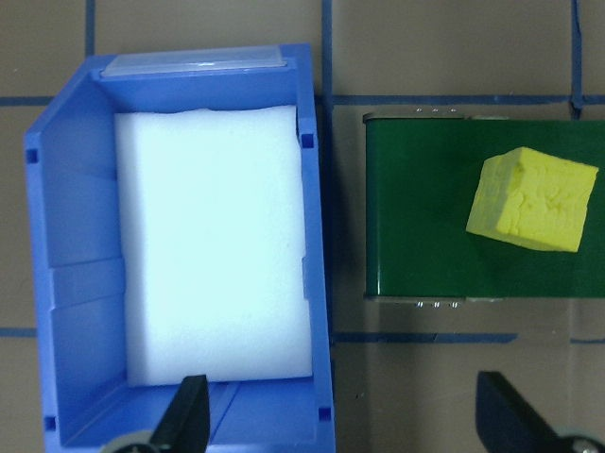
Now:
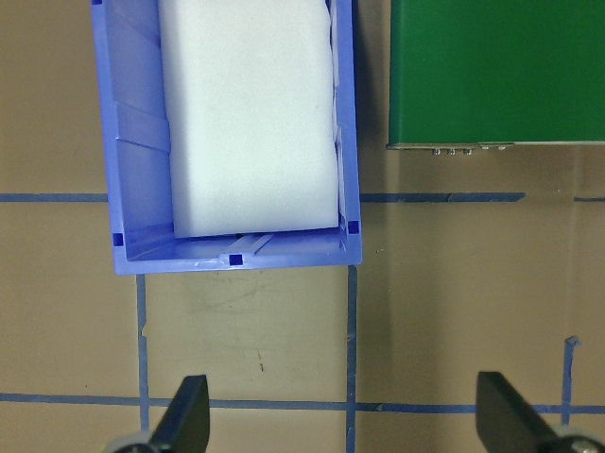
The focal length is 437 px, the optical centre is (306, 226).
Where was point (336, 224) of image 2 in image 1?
[308, 373]
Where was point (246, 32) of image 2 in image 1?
[211, 165]
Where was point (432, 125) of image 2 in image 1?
[413, 278]
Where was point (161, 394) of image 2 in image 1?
out of view
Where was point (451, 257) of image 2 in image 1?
[438, 403]
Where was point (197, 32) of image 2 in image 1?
[157, 164]
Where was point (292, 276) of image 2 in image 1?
hidden
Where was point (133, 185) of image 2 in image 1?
[72, 355]
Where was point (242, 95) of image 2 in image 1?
[206, 232]
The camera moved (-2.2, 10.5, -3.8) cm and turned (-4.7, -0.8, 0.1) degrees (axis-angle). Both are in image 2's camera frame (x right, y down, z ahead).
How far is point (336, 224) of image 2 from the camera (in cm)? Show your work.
Same point in image 1: (308, 373)
Lens distortion: small
Corrected for the turn = (308, 373) rotated by (4.7, 0.8, -0.1) degrees = (314, 334)
Disparity in y = 334 - 224 = 110 px
Pixels from centre = 334 - 226 = 108 px
Depth = (focal length * move down - pixels from centre * move ahead) / disparity = (437 * 10.5 - 108 * (-3.8)) / 110 = (4588.5 - (-410.4)) / 110 = 4998.9 / 110 = 45.4 cm
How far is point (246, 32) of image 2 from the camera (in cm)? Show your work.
Same point in image 1: (211, 165)
Lens distortion: small
Corrected for the turn = (211, 165) rotated by (4.7, 0.8, -0.1) degrees = (216, 128)
Disparity in y = 128 - 32 = 96 px
Pixels from centre = 128 - 226 = -98 px
Depth = (focal length * move down - pixels from centre * move ahead) / disparity = (437 * 10.5 - (-98) * (-3.8)) / 96 = (4588.5 - 372.4) / 96 = 4216.1 / 96 = 43.9 cm
